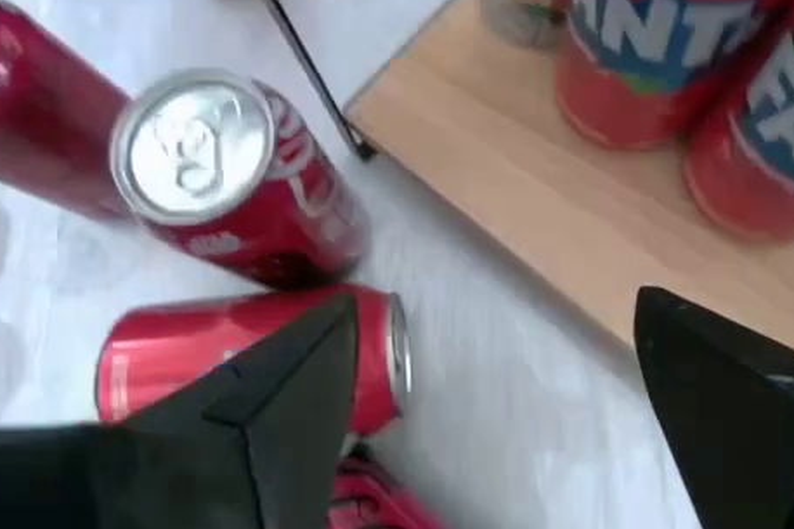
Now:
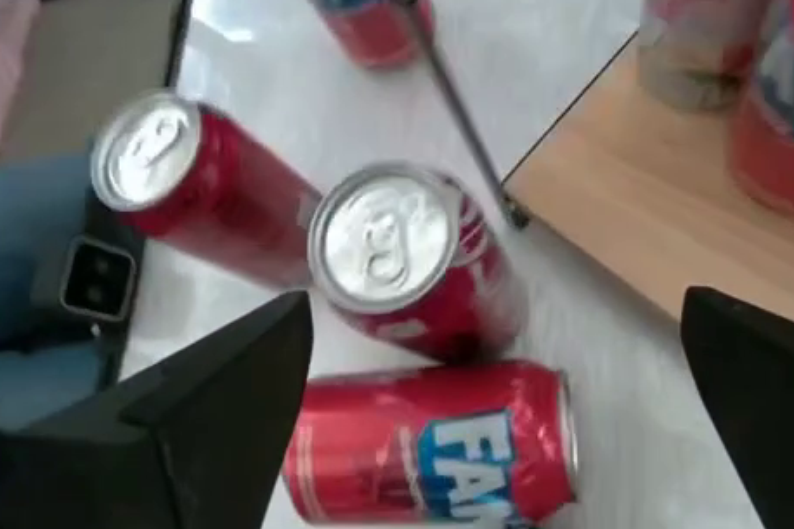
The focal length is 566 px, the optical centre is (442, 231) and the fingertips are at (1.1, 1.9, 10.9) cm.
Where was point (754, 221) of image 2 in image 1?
[575, 152]
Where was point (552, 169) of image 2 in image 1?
[396, 98]
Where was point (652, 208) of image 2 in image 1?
[487, 140]
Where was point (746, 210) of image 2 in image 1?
[568, 142]
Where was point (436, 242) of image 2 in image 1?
[252, 154]
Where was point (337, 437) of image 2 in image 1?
[157, 366]
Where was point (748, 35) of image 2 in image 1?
out of view
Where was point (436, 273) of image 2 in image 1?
[249, 184]
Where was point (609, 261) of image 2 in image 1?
[444, 188]
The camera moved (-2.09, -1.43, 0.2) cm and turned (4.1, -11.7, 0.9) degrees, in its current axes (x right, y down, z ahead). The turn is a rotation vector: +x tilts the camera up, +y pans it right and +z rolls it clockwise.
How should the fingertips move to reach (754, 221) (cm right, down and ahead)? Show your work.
Match in image 1: (575, 152)
Lens distortion: small
Without the rotation = (575, 152) rotated by (-4.1, 11.7, -0.9) degrees = (702, 186)
Disparity in x = 702 - 754 = -52 px
Pixels from centre = 702 - 442 = 260 px
Depth = (focal length · move right - pixels from centre · move ahead) / disparity = (566 · (-2.09) - 260 · 0.2) / (-52) = (-1182.94 - 52) / (-52) = -1234.94 / (-52) = 23.7 cm
Right of the camera = (x - centre x) · depth / focal length = (754 - 442) · 23.7 / 566 = 13.1 cm
Down from the camera = (y - centre y) · depth / focal length = (221 - 231) · 23.7 / 566 = -0.4 cm
Offset = (right, down, depth) - fingertips = (13.1, -0.4, 23.7) - (1.1, 1.9, 10.9) = (12.0, -2.3, 12.8) cm
Between the fingers? no
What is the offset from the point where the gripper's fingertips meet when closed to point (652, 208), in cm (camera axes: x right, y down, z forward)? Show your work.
Match in image 1: (487, 140)
Lens distortion: small
Without the rotation = (487, 140) rotated by (-4.1, 11.7, -0.9) degrees = (605, 177)
Disparity in x = 605 - 652 = -47 px
Pixels from centre = 605 - 442 = 163 px
Depth = (focal length · move right - pixels from centre · move ahead) / disparity = (566 · (-2.09) - 163 · 0.2) / (-47) = (-1182.94 - 32.6) / (-47) = -1215.54 / (-47) = 25.9 cm
Right of the camera = (x - centre x) · depth / focal length = (652 - 442) · 25.9 / 566 = 9.6 cm
Down from the camera = (y - centre y) · depth / focal length = (208 - 231) · 25.9 / 566 = -1.1 cm
Offset = (right, down, depth) - fingertips = (9.6, -1.1, 25.9) - (1.1, 1.9, 10.9) = (8.5, -3.0, 15.0) cm
Between the fingers? no
